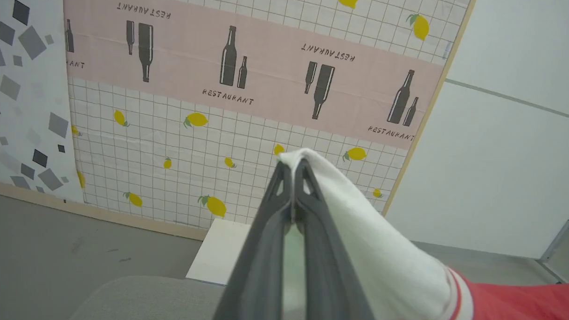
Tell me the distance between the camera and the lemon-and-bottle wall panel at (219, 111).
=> 0.777 m.
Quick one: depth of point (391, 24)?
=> 0.670 m.
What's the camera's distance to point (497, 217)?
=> 1.168 m.
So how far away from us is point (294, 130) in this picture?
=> 0.803 m.
